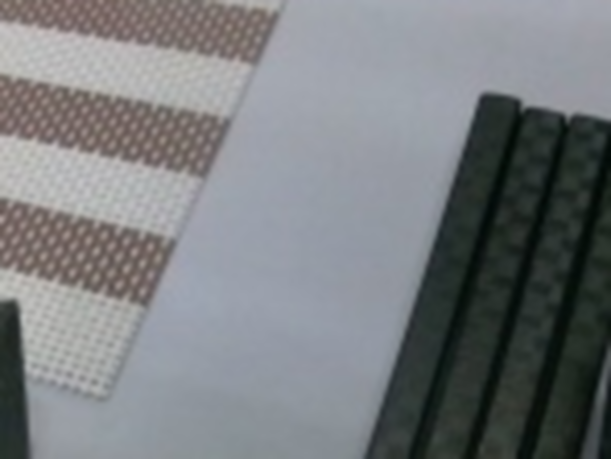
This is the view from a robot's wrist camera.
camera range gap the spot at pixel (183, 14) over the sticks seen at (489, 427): 4.8 centimetres
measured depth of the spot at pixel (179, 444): 11.5 centimetres
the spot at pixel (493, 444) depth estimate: 10.6 centimetres
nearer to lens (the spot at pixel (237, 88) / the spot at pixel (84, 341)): the spot at pixel (84, 341)
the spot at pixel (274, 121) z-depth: 14.1 centimetres
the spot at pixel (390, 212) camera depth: 13.1 centimetres
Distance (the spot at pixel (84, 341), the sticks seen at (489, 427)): 5.6 centimetres
